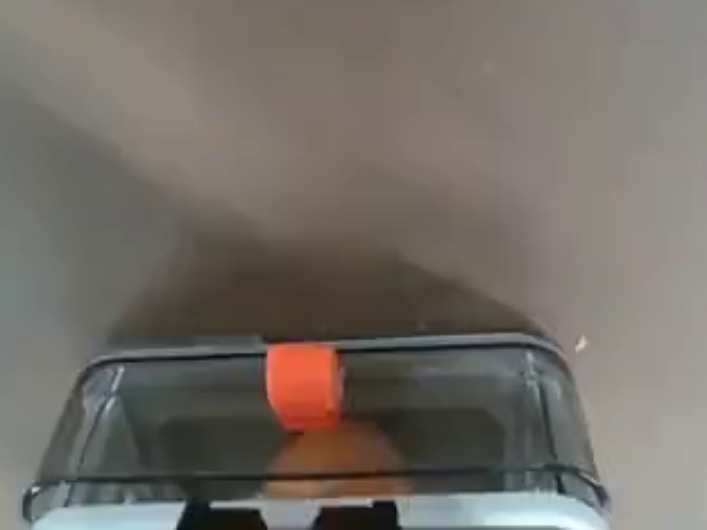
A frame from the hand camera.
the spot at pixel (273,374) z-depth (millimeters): 193
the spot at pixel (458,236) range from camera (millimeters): 205
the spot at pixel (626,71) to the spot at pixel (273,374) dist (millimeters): 98
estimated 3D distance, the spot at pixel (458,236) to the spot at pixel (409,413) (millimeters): 43
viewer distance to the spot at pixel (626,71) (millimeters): 178
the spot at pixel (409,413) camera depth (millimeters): 203
